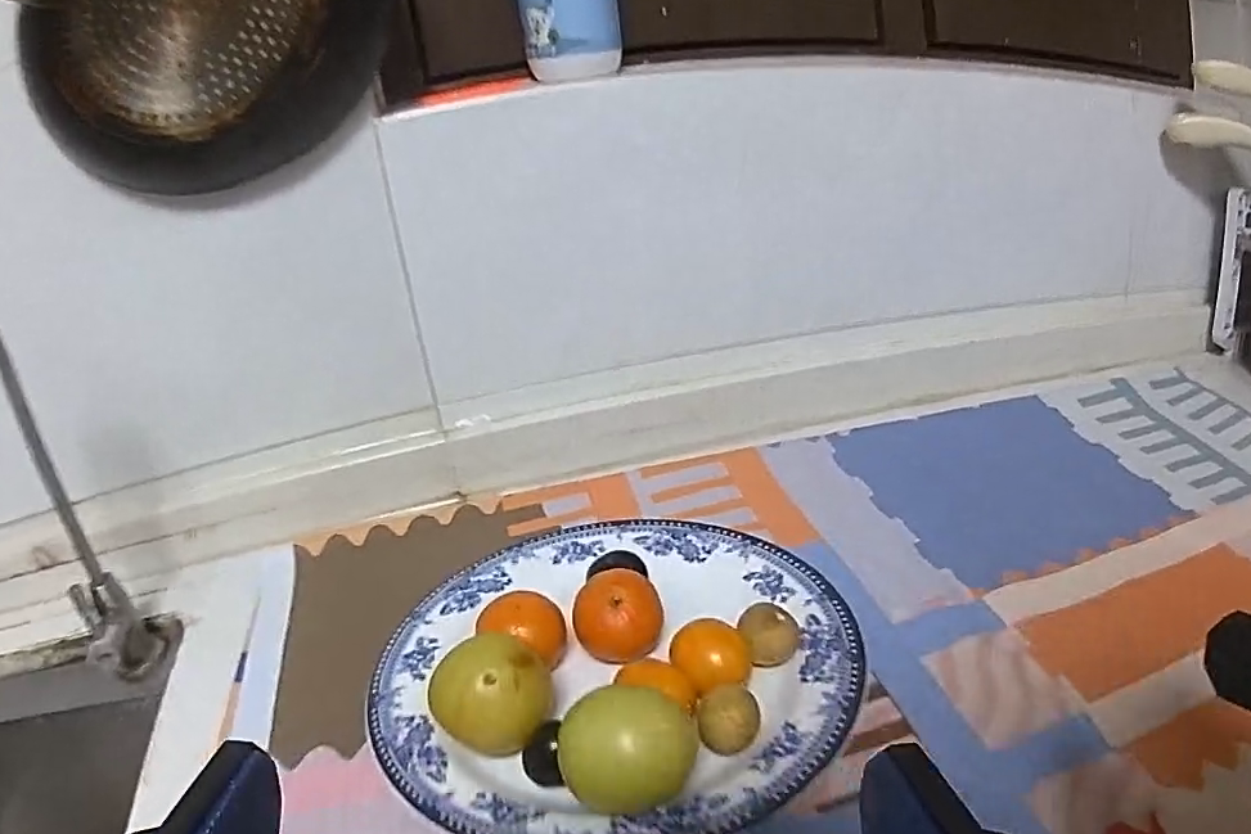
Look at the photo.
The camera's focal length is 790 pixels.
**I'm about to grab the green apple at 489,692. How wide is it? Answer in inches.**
1.8 in.

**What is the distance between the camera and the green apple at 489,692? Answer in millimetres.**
292 mm.

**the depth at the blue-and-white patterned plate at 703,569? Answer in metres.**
0.393 m.

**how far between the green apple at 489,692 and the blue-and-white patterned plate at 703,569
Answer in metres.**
0.147 m.

